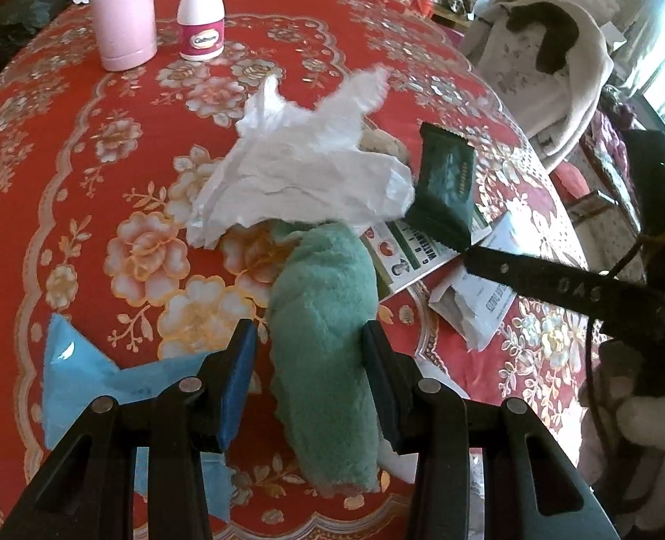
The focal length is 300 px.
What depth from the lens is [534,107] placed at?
615mm

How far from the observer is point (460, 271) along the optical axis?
0.184 meters

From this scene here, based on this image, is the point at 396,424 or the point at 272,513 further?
the point at 272,513

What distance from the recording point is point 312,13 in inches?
13.69

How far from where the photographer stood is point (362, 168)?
137 millimetres

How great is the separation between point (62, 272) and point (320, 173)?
172 millimetres

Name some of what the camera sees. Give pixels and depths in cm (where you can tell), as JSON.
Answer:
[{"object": "red flowered tablecloth", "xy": [42, 142]}, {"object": "white pill bottle", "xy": [202, 14], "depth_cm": 19.1}, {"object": "blue wrapper", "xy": [81, 378], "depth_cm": 10.2}, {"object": "pink flask", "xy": [123, 18]}, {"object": "dark green sachet", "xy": [446, 191], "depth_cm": 16.5}, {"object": "green fuzzy cloth", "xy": [328, 344], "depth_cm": 11.0}]

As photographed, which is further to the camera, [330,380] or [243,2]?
[243,2]

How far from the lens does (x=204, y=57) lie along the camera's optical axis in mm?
236

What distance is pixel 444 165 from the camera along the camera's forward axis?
172 millimetres

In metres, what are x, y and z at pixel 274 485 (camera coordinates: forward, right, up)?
(0.129, -0.028, -0.115)

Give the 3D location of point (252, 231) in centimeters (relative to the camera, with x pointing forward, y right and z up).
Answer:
(18.1, -4.9, 2.3)

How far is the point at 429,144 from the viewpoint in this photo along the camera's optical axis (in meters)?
0.181

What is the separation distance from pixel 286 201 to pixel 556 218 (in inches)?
12.61

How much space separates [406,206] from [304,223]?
49 millimetres

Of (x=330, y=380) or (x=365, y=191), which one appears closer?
(x=330, y=380)

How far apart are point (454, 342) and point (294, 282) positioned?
12.5 cm

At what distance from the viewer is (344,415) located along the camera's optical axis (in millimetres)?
103
